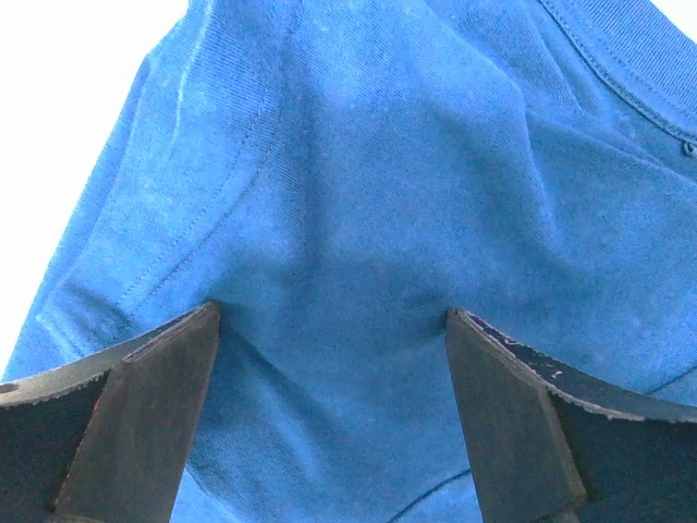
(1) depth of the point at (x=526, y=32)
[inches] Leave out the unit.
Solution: 5.1
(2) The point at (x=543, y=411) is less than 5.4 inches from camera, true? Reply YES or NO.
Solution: YES
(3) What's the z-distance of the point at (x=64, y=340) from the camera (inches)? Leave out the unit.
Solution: 5.5
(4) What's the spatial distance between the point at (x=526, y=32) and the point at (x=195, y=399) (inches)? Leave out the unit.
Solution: 5.9
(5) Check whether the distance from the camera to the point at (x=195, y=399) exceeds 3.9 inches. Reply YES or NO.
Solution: YES
